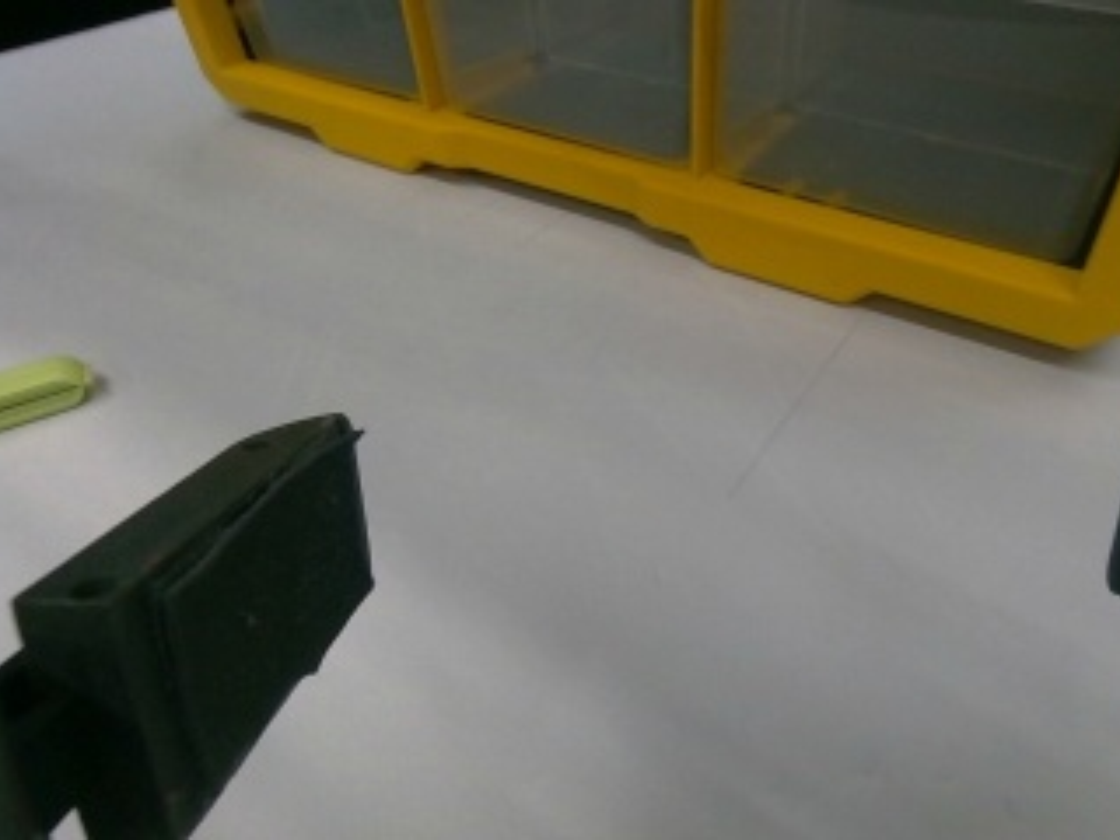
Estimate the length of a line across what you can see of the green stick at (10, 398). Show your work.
Actual size ≈ 1.5 cm
Edge pixels: (2, 372), (19, 425)
Size in the image = √((19 − 2)² + (425 − 372)²) = 56 px
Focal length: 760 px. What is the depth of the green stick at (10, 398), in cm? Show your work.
Distance from the camera = focal length × actual size / size in the image = 760 × 1.5 / 56 = 20.4 cm
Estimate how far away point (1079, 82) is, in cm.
17.7
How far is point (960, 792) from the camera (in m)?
0.134
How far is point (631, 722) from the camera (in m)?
0.144
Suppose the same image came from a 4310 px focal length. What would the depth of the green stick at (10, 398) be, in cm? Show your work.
Distance from the camera = focal length × actual size / size in the image = 4310 × 1.5 / 56 = 115.4 cm
